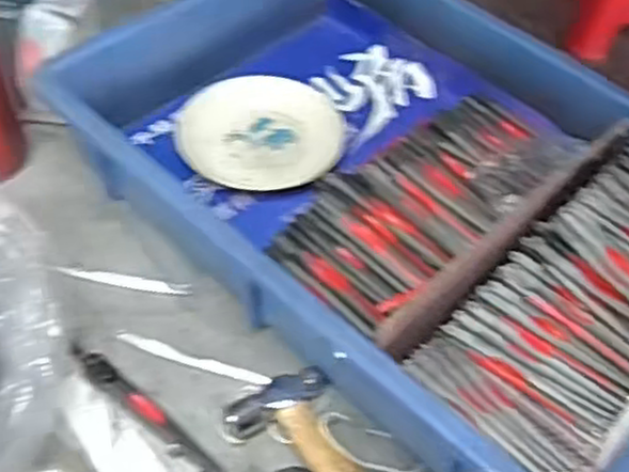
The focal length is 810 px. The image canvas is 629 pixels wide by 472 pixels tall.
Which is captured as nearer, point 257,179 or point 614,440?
point 614,440

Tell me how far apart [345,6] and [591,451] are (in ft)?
1.423

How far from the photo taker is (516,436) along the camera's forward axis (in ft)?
1.513

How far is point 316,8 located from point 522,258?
12.55 inches

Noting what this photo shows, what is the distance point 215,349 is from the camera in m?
0.497

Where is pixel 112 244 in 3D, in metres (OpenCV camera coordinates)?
(-0.136, 0.006, 0.544)

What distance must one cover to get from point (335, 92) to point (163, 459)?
13.07 inches

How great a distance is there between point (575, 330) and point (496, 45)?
0.242 m

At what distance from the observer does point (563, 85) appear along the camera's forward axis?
589mm

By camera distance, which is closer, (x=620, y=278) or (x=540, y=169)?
(x=620, y=278)

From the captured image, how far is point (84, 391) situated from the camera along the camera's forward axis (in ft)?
1.500

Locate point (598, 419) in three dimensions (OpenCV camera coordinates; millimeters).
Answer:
(163, 105, 463)

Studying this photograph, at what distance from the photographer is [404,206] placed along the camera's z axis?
53.9cm

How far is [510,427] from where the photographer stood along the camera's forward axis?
464 mm

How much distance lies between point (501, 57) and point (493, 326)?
232 mm

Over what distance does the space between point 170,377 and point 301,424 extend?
8.8 centimetres

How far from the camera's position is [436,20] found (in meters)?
0.643

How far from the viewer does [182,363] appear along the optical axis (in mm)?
483

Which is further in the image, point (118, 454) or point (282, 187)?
point (282, 187)

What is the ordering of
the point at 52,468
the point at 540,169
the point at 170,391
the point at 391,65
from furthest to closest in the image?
the point at 391,65, the point at 540,169, the point at 170,391, the point at 52,468

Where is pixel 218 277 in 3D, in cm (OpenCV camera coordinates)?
(-6.3, 2.7, 52.9)

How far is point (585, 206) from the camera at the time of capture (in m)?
0.498

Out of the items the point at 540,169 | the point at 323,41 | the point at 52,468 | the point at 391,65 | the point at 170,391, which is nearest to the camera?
the point at 52,468
